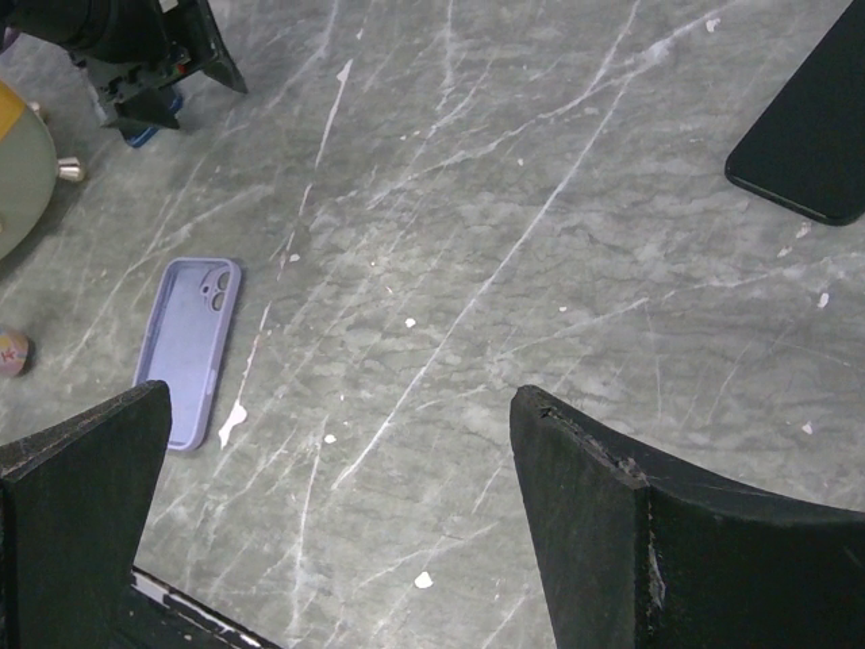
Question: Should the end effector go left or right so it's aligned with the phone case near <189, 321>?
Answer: I'd say left.

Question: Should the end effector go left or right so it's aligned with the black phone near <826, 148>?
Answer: I'd say right.

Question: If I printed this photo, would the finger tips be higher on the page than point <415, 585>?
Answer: Yes.

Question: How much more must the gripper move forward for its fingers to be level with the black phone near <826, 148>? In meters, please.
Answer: That'd be 0.194 meters.

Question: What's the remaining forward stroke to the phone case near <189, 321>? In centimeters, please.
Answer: 22.5 centimeters or so.

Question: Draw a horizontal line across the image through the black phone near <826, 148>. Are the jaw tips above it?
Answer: No.

